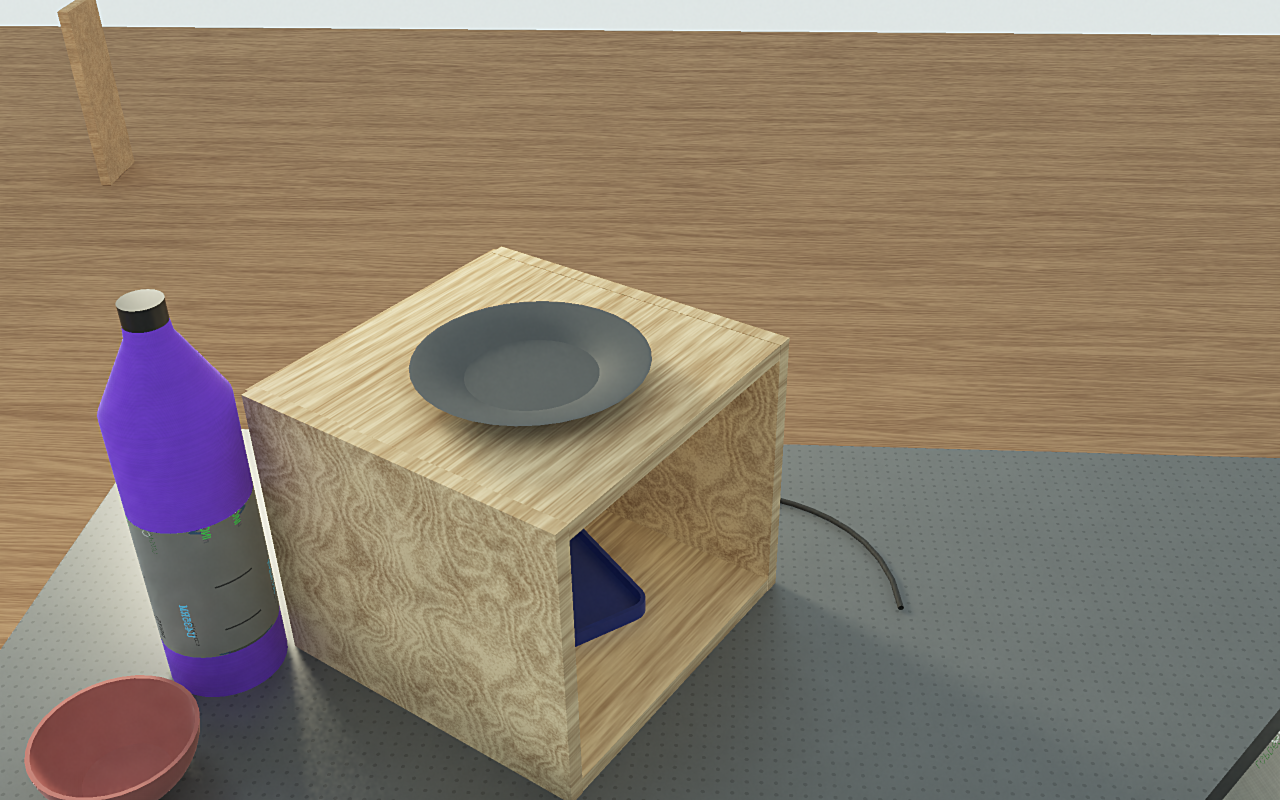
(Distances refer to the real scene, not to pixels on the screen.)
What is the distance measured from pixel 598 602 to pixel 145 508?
34.7cm

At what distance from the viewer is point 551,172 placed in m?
4.042

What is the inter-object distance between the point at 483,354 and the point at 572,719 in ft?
0.854

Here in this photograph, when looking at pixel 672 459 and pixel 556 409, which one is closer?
pixel 556 409

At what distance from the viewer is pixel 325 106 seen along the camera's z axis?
14.998 feet

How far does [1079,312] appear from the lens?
3.242 meters

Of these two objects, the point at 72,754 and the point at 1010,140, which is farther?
the point at 1010,140

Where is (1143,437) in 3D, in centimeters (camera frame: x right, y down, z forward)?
(108.2, 8.1, 277.5)

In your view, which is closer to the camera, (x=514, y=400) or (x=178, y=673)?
(x=514, y=400)

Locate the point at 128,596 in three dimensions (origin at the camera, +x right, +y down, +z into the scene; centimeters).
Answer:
(-41.9, 16.1, 105.7)

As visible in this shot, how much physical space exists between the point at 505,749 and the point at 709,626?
0.194 metres

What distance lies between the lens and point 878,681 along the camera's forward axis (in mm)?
965

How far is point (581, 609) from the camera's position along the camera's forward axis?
1.014 metres

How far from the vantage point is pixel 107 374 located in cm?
305.2

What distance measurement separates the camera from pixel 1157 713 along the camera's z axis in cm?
93.5

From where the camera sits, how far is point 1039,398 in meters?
2.910

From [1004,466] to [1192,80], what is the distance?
4.052 meters

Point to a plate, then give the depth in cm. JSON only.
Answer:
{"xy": [530, 363], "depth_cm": 90.3}
